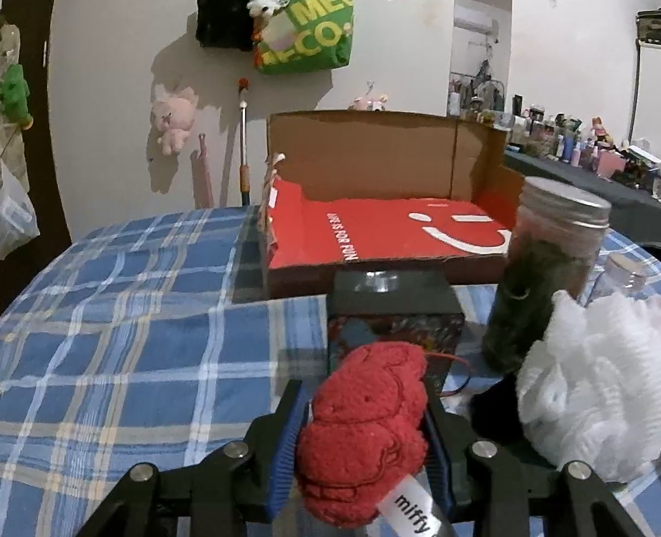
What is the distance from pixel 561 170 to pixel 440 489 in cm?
118.9

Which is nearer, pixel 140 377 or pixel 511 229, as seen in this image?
pixel 140 377

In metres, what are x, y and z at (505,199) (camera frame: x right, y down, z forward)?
(0.271, -0.115, 0.459)

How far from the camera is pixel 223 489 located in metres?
0.060

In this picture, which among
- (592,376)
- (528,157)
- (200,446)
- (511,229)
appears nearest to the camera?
(592,376)

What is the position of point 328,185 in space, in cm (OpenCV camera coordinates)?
(-0.4, -12.4, 48.4)

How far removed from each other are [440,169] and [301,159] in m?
0.220

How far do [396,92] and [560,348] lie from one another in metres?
1.312

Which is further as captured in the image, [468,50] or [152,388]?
[468,50]

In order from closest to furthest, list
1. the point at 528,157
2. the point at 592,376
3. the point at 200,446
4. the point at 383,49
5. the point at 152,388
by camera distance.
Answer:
1. the point at 592,376
2. the point at 200,446
3. the point at 152,388
4. the point at 528,157
5. the point at 383,49

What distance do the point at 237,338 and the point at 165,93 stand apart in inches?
50.05

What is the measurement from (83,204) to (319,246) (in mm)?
1452

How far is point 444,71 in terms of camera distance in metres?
1.142

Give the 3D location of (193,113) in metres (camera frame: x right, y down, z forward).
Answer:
(-0.528, -0.598, 1.083)

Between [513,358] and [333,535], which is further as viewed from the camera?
[513,358]

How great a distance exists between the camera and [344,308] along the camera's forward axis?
0.153 metres

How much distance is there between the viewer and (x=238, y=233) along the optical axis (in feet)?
1.281

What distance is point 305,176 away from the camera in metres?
0.472

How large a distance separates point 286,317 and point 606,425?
0.699 ft

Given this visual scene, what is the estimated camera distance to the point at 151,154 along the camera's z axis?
116.6cm

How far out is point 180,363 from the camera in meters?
0.204

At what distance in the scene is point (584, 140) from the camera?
3.812ft

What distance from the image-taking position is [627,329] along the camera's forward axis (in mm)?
95
